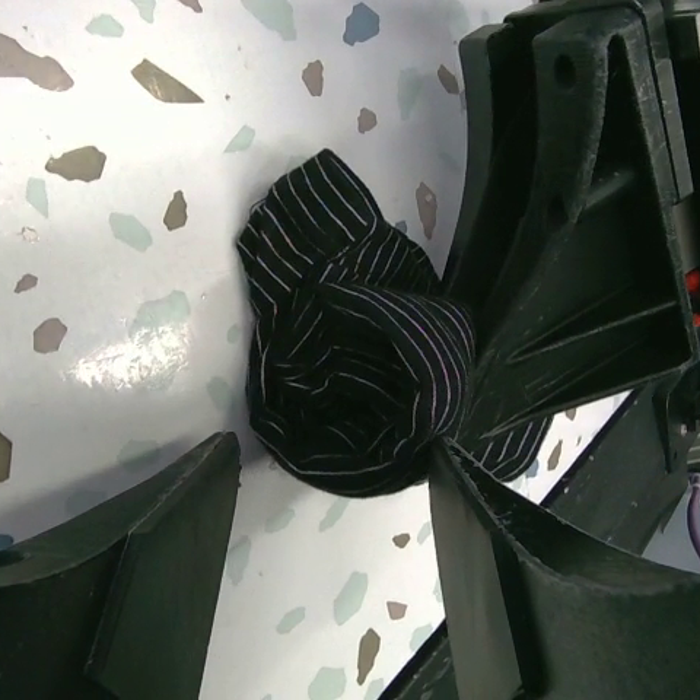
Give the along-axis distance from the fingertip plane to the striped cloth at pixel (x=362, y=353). 1.9 cm.
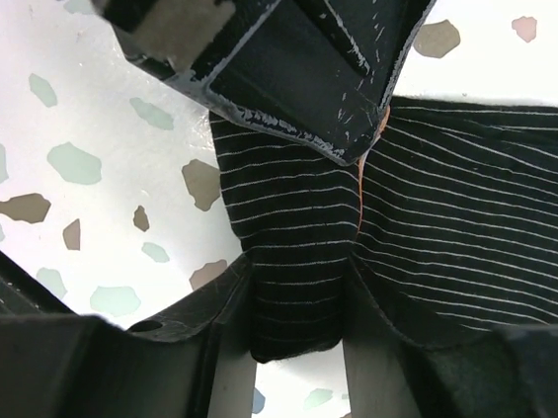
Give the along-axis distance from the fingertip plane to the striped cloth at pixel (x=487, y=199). 1.7 cm.
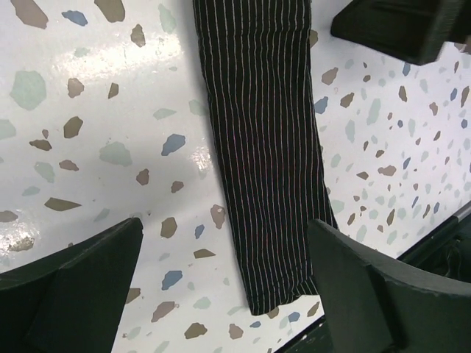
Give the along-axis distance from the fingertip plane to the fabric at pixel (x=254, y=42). 12.5 cm.
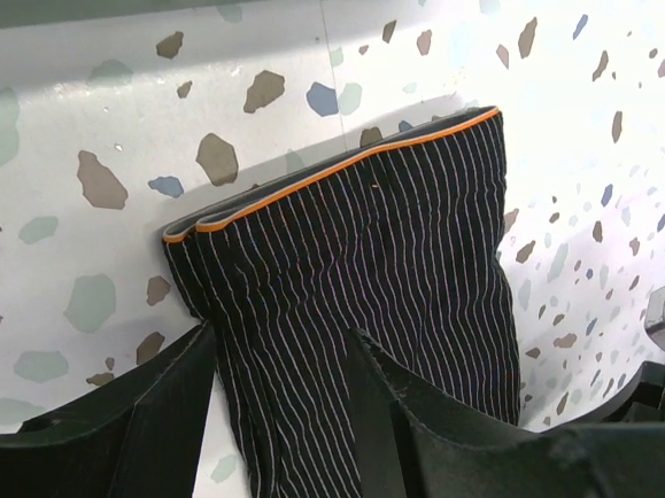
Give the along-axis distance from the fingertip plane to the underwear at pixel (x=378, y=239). 6.1 cm.
